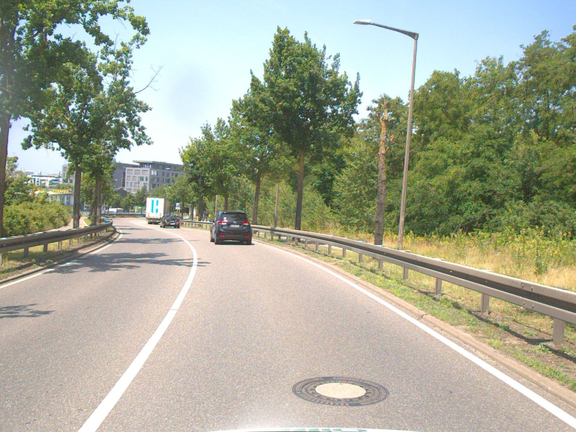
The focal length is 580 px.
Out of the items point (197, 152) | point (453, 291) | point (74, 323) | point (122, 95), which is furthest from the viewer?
point (197, 152)

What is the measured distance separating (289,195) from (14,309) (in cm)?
4994

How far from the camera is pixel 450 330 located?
7802mm

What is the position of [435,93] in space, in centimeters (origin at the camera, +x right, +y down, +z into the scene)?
(985, -781, 3864)

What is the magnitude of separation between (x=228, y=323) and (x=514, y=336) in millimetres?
3793

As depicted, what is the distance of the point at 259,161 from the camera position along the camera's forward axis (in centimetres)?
4016

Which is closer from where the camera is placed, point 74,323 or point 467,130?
point 74,323

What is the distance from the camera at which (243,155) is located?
137 feet

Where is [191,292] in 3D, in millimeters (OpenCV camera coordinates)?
(-1874, 1410, 11261)

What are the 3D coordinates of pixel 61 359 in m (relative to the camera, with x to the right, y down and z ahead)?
(-2.42, 1.46, 6.21)

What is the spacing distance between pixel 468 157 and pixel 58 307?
31220 mm

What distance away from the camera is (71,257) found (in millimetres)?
18250

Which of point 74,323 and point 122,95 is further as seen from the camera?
point 122,95

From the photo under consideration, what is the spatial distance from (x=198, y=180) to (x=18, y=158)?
23.7m

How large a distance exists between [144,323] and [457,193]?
2873cm

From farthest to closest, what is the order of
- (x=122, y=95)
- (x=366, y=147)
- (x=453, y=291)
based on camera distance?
(x=366, y=147) > (x=122, y=95) > (x=453, y=291)

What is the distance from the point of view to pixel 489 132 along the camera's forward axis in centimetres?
3461

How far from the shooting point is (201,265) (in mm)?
16956

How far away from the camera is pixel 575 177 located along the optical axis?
2757 cm

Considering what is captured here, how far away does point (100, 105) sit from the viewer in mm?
25286

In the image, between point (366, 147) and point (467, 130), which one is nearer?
point (467, 130)

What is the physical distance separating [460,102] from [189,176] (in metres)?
33.0

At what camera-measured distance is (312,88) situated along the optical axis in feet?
87.9
